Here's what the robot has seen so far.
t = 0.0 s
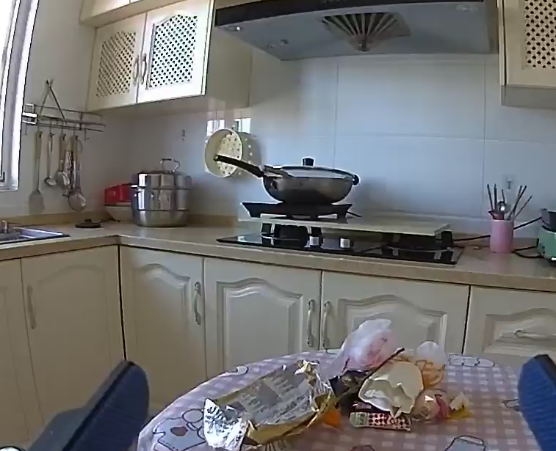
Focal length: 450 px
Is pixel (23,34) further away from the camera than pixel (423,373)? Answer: Yes.
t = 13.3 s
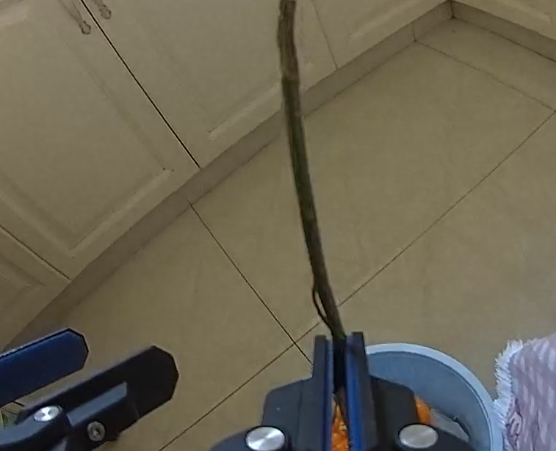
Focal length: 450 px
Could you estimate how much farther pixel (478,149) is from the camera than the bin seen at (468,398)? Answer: Looks like 45 cm.
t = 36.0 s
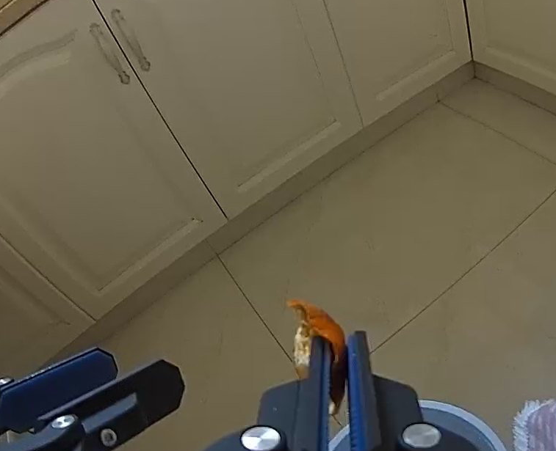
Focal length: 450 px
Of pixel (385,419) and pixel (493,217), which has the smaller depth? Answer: pixel (385,419)
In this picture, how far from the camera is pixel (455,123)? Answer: About 118 cm from the camera.
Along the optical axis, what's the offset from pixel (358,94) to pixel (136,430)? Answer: Depth difference is -100 cm.
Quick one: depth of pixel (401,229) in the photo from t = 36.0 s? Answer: Estimated at 102 cm.
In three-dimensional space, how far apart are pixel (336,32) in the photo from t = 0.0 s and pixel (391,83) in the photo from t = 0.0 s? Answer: I'd say 34 cm.
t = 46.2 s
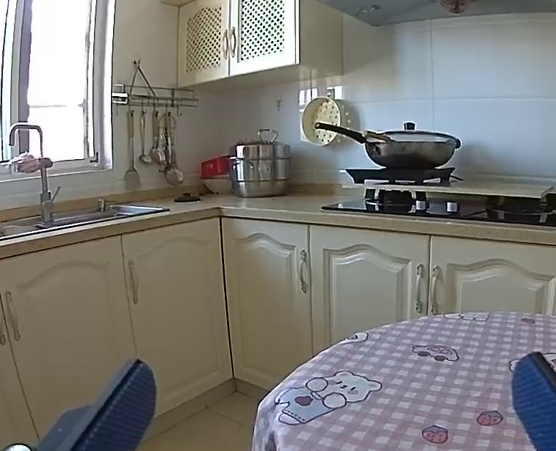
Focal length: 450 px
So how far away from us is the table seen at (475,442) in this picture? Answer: I'd say 37 cm.
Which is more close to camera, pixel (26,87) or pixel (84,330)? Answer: Pixel (84,330) is nearer.
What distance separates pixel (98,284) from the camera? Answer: The depth is 132 cm.
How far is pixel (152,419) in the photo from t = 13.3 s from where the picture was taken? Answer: Approximately 85 cm.
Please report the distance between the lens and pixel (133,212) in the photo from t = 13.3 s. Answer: Its depth is about 105 cm.
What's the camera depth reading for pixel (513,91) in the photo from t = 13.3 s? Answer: Somewhere near 98 cm.
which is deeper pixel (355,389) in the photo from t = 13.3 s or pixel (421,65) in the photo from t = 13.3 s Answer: I'd go with pixel (421,65) in the photo from t = 13.3 s.
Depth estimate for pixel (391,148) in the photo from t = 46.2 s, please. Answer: About 145 cm from the camera.
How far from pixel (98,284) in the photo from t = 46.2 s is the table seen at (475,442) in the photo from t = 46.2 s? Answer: It's about 120 cm.
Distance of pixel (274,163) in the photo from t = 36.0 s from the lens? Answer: Roughly 110 cm.
